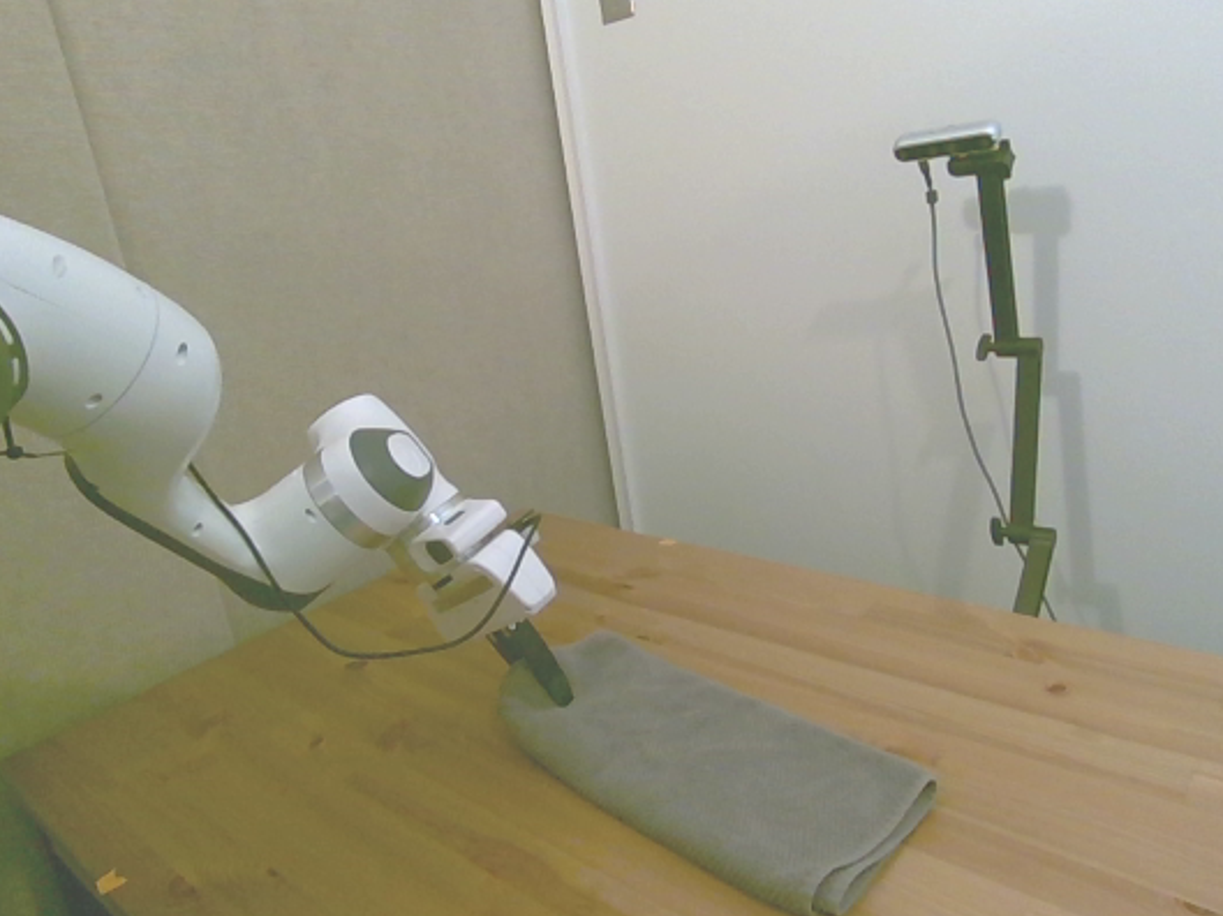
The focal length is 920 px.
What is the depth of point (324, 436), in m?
0.80
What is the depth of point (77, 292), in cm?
51.0
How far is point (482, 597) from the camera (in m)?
0.84
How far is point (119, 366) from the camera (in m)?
0.53
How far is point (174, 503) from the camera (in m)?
0.65
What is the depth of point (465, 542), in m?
0.80
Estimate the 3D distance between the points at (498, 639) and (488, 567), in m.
0.12
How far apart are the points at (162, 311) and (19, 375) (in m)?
0.11
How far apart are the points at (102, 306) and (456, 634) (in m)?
0.50
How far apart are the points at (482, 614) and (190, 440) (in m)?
0.34
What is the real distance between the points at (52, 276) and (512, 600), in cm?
43.6
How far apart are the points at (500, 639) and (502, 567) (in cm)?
12.4
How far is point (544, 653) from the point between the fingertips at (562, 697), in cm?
5.5
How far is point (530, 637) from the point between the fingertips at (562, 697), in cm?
7.6
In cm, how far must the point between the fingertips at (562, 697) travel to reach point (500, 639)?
8.2
